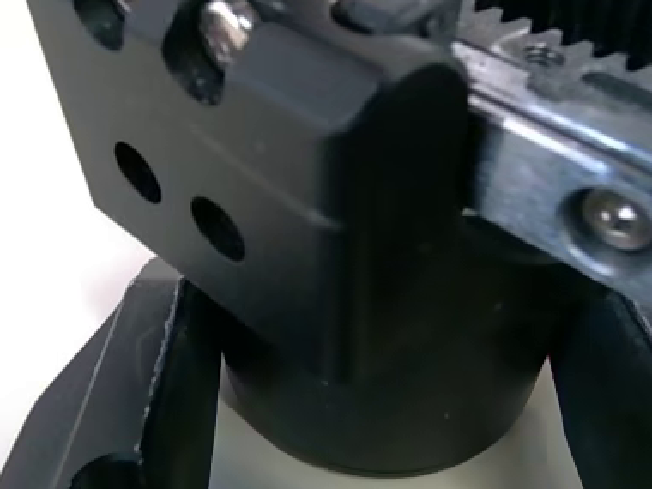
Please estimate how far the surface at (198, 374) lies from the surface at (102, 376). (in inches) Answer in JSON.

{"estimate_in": 0.5}

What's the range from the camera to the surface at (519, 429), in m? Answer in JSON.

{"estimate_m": 0.098}

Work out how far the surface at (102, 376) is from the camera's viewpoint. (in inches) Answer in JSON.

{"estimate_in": 2.6}

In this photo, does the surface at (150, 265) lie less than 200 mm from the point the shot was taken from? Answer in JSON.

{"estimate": true}

